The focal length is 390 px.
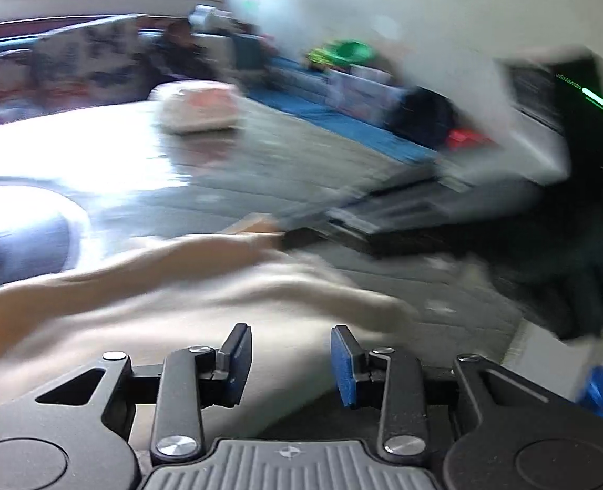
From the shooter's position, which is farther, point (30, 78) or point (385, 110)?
point (385, 110)

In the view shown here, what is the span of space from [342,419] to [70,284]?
0.573ft

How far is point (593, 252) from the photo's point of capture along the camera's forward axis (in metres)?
0.169

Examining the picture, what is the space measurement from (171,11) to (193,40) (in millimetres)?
1083

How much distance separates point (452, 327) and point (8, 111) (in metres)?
1.725

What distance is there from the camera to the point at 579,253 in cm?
16.9

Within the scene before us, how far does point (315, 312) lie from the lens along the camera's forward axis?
22.2 cm

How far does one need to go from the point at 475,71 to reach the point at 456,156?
206.8cm

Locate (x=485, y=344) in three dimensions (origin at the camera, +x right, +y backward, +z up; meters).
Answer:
(0.142, -0.272, -0.077)

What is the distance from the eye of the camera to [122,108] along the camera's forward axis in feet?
1.947

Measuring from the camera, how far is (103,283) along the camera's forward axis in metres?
0.215

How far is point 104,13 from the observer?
6.907 ft

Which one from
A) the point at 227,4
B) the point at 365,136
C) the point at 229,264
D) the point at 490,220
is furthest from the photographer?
the point at 227,4

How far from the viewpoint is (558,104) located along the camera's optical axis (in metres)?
0.137

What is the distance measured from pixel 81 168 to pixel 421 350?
0.391 m

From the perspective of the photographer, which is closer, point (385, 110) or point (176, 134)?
point (176, 134)

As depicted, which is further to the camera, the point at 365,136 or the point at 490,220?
the point at 365,136

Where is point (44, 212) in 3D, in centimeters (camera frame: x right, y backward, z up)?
(-23.6, -30.2, 2.9)

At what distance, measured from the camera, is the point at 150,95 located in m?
1.790

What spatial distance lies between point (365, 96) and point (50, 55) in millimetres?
1677

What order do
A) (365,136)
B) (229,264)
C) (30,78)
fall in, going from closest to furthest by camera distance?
(229,264) < (30,78) < (365,136)

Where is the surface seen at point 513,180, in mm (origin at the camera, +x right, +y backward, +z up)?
(100, -163, 30)

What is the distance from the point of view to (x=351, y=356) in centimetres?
11.1
